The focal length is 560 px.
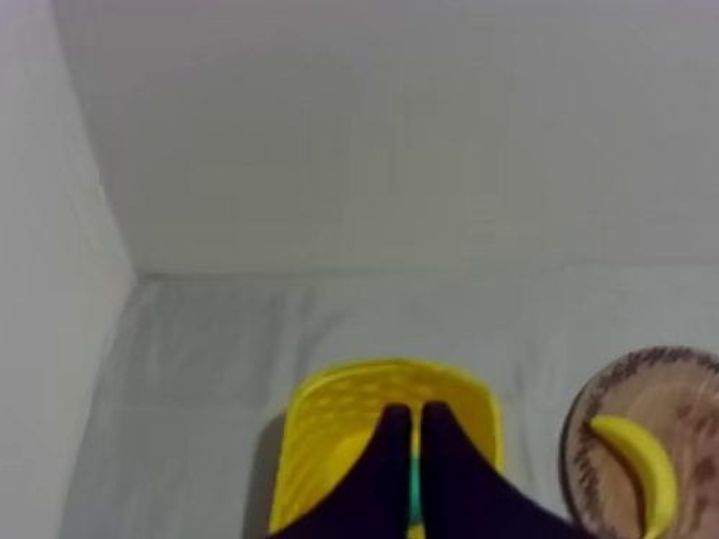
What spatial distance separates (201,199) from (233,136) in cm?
10.7

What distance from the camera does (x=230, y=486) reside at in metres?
0.56

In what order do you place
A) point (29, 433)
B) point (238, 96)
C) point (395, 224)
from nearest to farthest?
1. point (29, 433)
2. point (238, 96)
3. point (395, 224)

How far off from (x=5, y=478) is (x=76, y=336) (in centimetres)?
21.4

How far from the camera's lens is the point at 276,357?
675 millimetres

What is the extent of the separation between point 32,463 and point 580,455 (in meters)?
0.59

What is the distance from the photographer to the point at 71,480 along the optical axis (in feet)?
1.82

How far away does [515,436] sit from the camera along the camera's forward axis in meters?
0.57

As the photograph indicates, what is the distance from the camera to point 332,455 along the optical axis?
54.3cm

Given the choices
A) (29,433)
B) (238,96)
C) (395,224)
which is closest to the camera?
(29,433)

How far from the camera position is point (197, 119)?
25.05 inches

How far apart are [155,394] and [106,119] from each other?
0.35m

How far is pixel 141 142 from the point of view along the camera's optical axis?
2.156 feet

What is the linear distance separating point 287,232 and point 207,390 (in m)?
0.24

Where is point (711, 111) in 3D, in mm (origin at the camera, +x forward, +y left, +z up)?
(589, -448, 208)

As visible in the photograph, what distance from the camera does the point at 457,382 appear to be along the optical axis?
51.7 centimetres

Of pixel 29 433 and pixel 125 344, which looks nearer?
pixel 29 433

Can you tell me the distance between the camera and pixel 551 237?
73.2cm

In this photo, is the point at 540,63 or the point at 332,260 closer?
the point at 540,63

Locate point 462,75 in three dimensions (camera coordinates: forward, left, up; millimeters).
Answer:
(590, -114, 219)

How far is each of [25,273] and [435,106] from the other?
0.49m

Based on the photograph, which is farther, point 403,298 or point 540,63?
point 403,298

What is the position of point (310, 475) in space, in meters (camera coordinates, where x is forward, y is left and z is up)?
(0.495, 0.048, -0.192)
